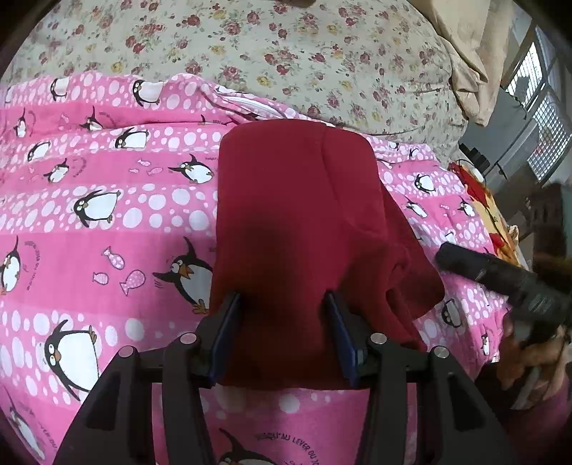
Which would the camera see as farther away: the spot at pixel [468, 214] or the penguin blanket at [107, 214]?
The spot at pixel [468, 214].
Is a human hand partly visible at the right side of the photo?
Yes, part of a human hand is visible at the right side.
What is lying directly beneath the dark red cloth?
A pink blanket with penguins
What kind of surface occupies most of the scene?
Most of the scene is occupied by a soft surface covered with patterned fabric.
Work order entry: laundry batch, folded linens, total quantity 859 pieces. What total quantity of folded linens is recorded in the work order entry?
The recorded total quantity is 859 pieces.
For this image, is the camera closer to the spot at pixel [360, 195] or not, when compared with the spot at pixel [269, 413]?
No.
